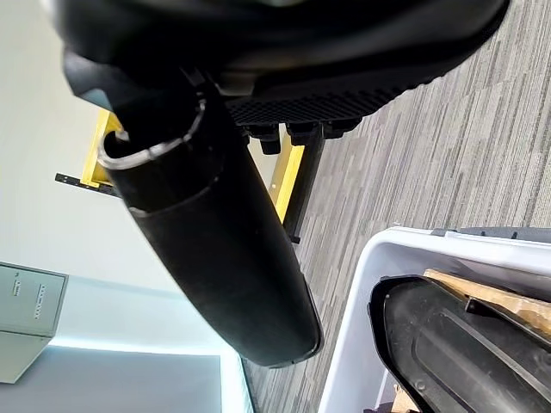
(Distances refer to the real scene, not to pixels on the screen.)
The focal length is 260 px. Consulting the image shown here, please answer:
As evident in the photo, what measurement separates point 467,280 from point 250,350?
0.964 feet

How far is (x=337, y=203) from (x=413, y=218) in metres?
0.53

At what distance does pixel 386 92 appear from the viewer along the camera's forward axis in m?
0.06

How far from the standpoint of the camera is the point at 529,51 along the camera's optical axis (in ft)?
2.17

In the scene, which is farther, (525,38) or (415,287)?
(525,38)

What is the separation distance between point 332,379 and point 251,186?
1.375ft

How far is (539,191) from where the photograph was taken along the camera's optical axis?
574 millimetres

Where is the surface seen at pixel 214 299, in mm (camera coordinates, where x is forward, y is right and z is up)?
(68, -16, -23)

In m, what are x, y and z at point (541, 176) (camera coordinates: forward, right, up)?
(0.576, 0.606, 0.083)

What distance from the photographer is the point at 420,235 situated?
0.31m

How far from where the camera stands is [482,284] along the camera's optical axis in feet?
0.89

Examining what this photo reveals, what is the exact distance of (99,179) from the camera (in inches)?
53.79

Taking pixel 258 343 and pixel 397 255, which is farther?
pixel 397 255

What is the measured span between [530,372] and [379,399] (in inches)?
9.47

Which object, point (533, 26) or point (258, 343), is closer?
point (258, 343)

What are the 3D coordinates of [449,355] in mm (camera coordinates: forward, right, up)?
(249, 170, -139)

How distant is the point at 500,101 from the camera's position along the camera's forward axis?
0.71 m

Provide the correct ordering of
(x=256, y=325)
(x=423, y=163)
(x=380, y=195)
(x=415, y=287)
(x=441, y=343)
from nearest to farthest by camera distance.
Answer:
(x=256, y=325), (x=441, y=343), (x=415, y=287), (x=423, y=163), (x=380, y=195)

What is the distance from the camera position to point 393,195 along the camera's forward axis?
1.01 meters

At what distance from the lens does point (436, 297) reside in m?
0.29

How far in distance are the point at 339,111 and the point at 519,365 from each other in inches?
10.24

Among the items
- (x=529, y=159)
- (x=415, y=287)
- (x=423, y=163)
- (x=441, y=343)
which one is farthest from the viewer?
(x=423, y=163)

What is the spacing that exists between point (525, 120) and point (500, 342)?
2.288 feet
